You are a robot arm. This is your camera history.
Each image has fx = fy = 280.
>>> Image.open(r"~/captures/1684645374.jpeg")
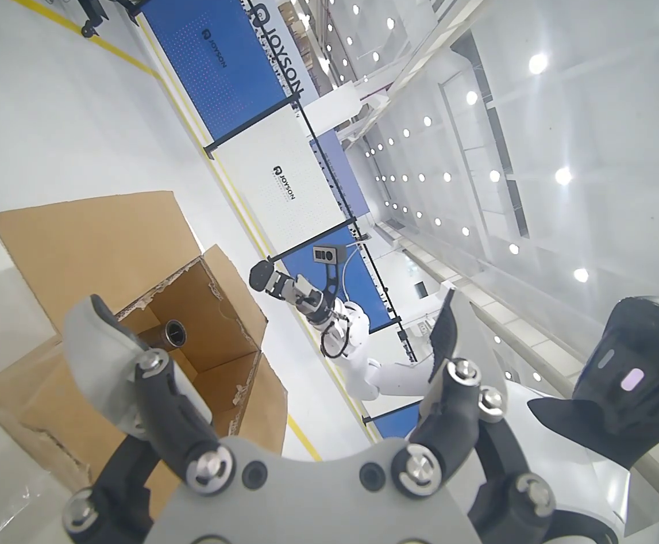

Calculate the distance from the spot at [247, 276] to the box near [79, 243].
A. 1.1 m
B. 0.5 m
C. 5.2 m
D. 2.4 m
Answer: D
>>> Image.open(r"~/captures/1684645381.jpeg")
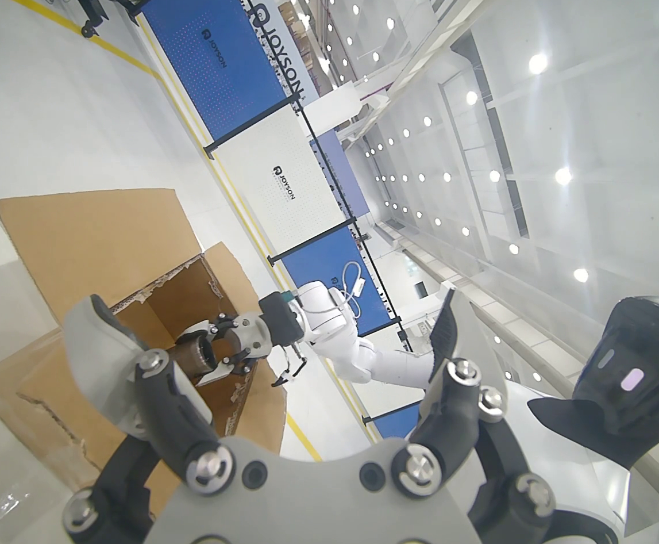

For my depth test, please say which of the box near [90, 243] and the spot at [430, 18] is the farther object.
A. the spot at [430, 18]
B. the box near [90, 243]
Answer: A
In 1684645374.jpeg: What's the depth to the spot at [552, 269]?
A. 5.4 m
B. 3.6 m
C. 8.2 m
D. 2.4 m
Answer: A
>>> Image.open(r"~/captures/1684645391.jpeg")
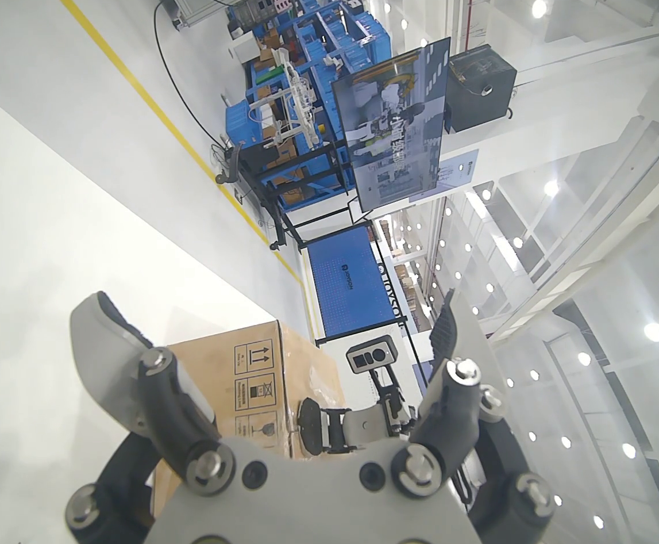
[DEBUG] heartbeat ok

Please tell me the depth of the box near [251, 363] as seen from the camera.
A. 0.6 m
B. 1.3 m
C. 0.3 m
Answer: C
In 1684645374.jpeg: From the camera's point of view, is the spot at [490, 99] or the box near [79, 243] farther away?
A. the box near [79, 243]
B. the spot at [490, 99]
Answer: B
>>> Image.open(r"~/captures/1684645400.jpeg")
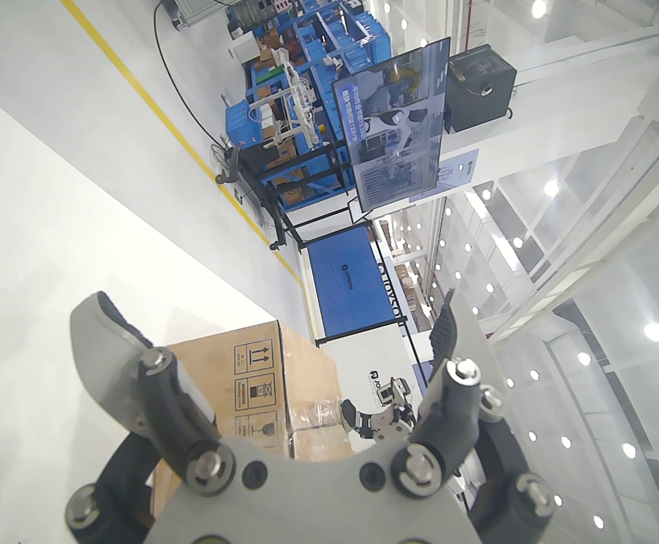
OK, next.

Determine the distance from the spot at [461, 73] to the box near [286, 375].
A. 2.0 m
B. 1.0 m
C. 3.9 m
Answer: C
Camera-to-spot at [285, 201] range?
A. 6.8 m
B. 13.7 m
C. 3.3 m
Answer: C
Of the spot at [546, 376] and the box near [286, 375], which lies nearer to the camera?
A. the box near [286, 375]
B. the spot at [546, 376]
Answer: A
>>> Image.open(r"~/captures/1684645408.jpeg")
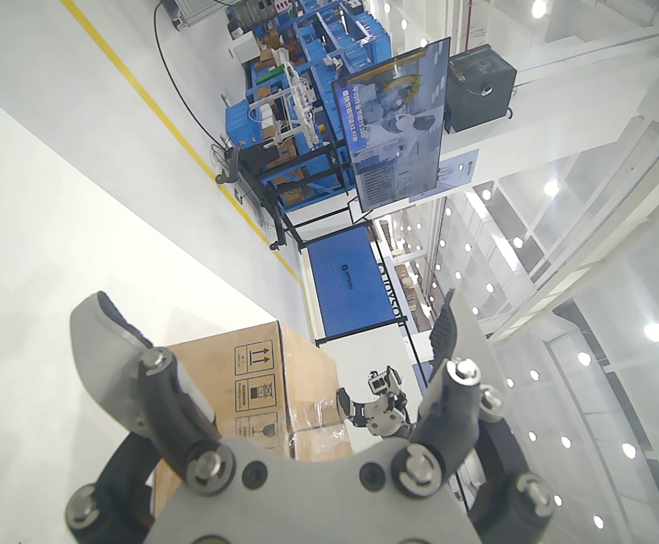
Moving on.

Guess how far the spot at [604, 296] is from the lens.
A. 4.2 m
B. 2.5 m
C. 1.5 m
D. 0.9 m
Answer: A
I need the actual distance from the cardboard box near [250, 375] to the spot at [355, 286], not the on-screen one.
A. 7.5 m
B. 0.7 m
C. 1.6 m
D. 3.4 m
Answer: D
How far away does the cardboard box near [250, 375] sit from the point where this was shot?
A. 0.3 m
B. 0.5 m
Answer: A
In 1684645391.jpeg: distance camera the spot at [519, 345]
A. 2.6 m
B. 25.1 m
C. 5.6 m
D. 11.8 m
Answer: C
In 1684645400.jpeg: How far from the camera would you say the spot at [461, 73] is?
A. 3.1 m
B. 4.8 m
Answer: A
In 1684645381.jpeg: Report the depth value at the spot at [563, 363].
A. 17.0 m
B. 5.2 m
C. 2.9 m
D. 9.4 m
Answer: B
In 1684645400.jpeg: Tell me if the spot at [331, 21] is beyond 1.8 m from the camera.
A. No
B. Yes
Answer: B
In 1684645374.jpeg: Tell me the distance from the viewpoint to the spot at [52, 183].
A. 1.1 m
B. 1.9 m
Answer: A
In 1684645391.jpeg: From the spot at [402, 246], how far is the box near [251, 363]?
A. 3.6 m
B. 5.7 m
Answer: B
